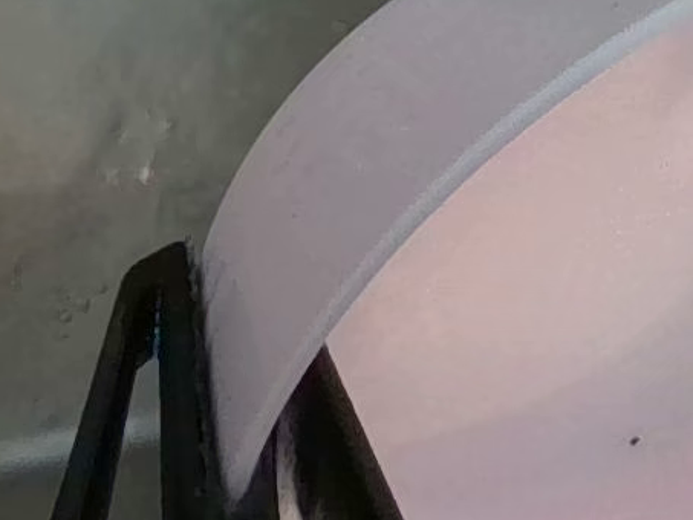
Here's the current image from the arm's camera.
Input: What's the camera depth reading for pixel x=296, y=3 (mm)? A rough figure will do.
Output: Roughly 415 millimetres
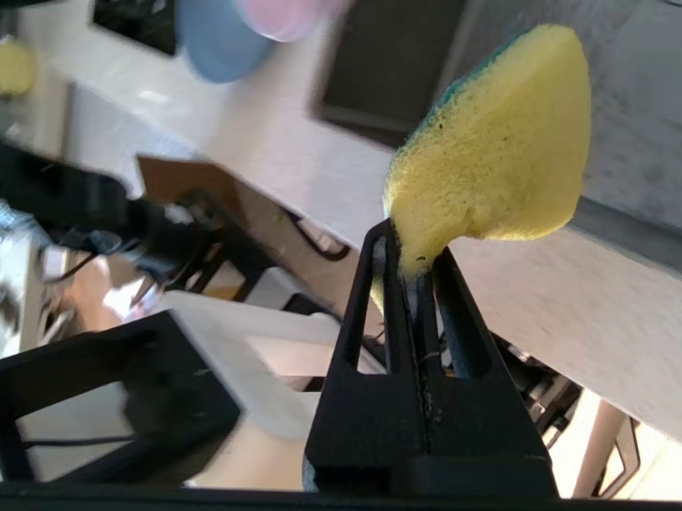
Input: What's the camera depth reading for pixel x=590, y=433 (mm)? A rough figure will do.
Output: Roughly 889 millimetres
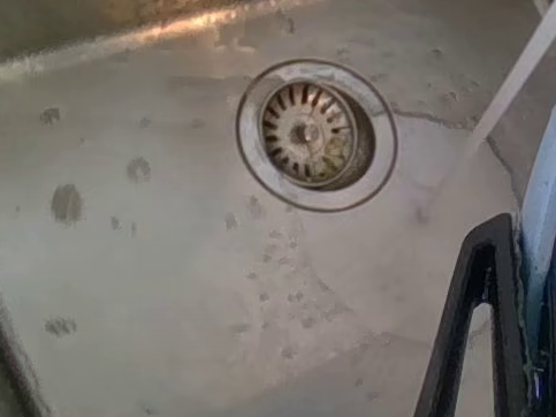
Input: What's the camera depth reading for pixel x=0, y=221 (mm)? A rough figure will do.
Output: Roughly 501 millimetres
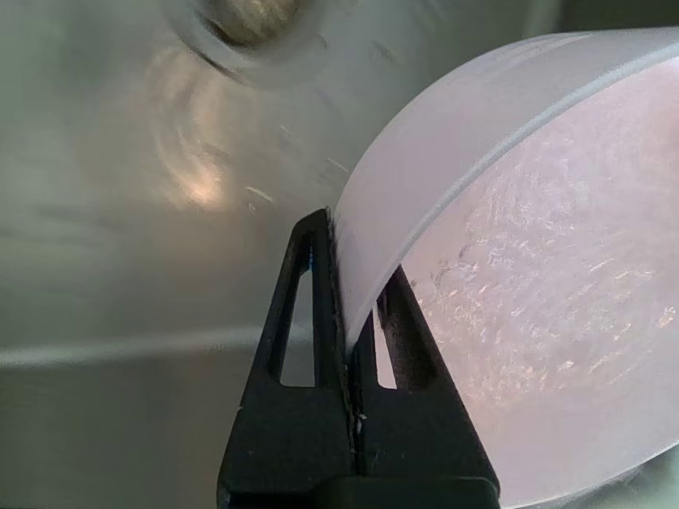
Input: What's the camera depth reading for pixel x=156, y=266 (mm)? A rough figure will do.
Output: Roughly 372 millimetres
